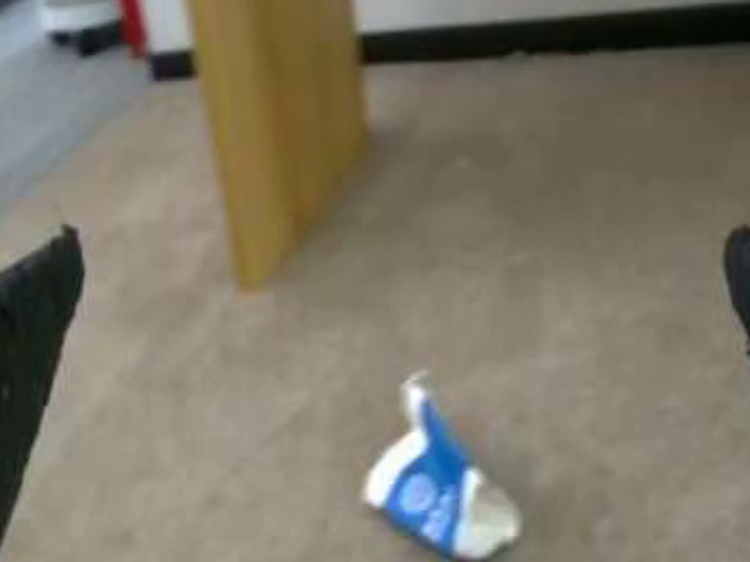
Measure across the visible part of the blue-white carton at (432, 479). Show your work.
Physical size: about 7.6 cm
Opposite edges: (383, 515), (468, 455)
Size in pixels = sqrt((468 - 383)^2 + (515 - 455)^2) = 104 px
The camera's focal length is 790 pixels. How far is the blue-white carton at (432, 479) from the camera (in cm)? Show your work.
Depth = focal length * physical size / size in pixels = 790 * 7.6 / 104 = 57.7 cm
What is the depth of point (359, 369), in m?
0.79
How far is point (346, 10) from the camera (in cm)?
114.5
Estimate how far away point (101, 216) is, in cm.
119.4
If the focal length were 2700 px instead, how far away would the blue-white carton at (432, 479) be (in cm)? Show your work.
Depth = focal length * physical size / size in pixels = 2700 * 7.6 / 104 = 197.3 cm
